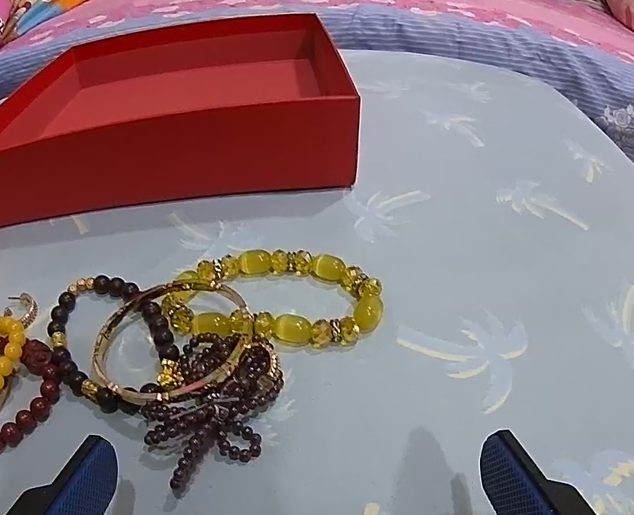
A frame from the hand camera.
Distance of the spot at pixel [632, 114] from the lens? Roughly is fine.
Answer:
Roughly 442 millimeters
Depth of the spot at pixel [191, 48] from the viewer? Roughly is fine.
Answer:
Roughly 385 millimeters
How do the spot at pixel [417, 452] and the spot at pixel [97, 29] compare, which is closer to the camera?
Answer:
The spot at pixel [417, 452]
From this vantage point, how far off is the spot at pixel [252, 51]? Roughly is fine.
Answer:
Roughly 394 millimeters
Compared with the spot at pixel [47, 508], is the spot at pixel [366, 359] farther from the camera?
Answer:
Yes
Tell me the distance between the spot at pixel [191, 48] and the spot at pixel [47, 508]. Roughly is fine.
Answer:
Roughly 408 millimeters
